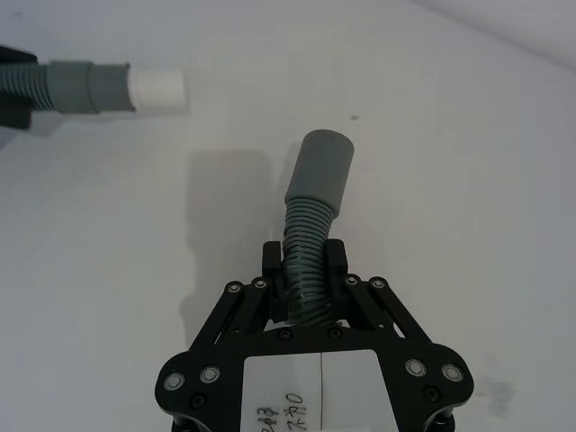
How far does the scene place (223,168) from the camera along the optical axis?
0.630 feet

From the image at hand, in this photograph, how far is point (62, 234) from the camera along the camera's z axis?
173mm

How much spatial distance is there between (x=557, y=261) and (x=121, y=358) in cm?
22.0

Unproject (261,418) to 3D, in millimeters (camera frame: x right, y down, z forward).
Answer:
(-7, 52, 91)

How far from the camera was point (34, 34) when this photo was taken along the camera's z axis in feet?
0.713

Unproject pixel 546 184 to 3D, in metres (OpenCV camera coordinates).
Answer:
(0.147, -0.018, 0.200)

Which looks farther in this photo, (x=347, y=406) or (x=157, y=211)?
(x=157, y=211)

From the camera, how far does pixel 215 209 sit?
0.598ft

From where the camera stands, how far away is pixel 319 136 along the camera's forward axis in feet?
0.576

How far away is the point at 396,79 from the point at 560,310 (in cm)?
15.6

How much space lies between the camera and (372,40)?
0.763 ft

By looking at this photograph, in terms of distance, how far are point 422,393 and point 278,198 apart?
115 mm

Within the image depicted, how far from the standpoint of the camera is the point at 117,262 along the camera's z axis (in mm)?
169

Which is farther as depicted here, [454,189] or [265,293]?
[454,189]

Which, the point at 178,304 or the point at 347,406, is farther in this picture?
the point at 178,304

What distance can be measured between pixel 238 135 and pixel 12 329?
0.141 m

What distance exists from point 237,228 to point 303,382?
0.095 metres

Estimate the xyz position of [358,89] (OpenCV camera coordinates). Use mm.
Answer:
(42, -78, 217)

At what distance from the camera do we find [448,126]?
0.209 meters

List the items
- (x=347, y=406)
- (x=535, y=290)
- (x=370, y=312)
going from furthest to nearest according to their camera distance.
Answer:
(x=535, y=290) → (x=370, y=312) → (x=347, y=406)

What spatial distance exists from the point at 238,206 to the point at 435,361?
0.115 meters

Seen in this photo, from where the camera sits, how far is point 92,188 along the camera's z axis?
0.183 metres

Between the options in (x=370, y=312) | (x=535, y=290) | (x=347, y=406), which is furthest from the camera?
(x=535, y=290)
